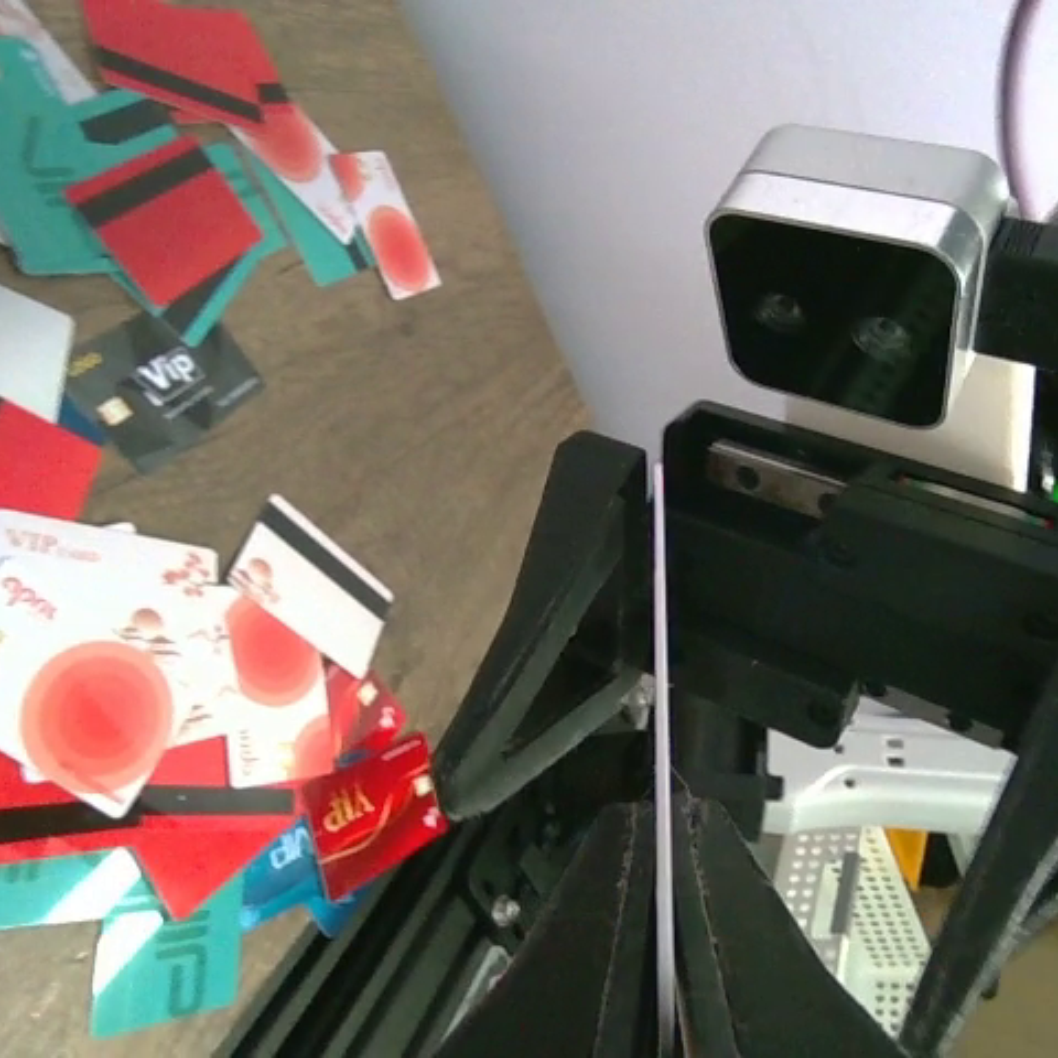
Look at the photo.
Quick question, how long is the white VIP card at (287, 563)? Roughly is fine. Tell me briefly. Somewhere around 3 in.
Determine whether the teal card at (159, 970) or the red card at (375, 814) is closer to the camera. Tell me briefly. Looks like the teal card.
